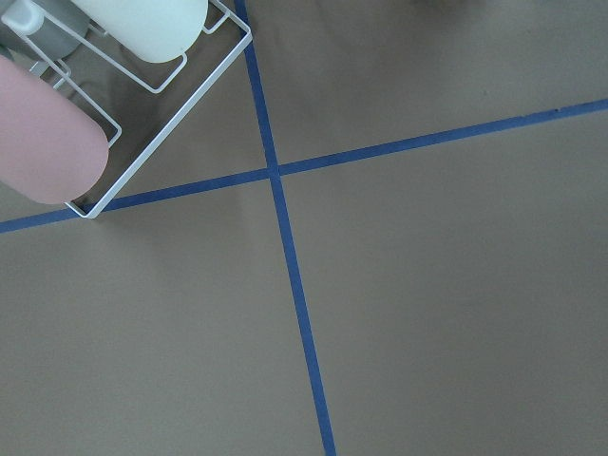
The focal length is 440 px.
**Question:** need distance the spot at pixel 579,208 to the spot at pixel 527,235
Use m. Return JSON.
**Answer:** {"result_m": 0.054}

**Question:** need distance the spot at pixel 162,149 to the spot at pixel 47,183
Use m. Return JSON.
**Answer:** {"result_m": 0.114}

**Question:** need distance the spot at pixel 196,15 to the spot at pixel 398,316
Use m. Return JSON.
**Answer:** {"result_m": 0.289}

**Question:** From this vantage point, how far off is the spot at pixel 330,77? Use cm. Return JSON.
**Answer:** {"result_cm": 40.6}

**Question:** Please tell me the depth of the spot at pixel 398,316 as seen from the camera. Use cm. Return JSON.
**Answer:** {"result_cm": 39.3}

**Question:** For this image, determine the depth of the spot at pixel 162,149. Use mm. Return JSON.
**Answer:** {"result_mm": 403}

